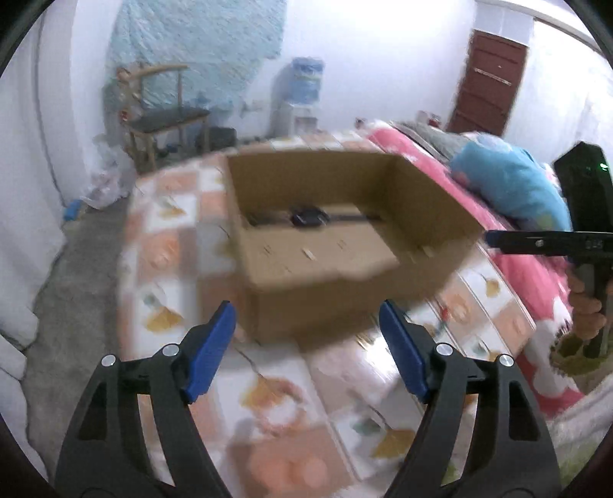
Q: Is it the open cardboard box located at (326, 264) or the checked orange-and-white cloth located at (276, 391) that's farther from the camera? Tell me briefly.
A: The open cardboard box, it's more distant.
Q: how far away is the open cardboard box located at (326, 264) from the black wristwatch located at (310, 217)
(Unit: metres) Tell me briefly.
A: Somewhere around 0.086 m.
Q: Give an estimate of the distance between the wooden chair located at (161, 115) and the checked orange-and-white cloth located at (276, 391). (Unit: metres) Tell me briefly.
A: I get 1.446 m.
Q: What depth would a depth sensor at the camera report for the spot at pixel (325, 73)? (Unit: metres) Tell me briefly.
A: The camera is 1.634 m from the spot at pixel (325, 73).
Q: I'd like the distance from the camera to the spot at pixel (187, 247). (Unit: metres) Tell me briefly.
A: About 0.306 m from the camera.
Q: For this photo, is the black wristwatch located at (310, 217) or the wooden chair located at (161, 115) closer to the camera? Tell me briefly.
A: Looks like the black wristwatch.
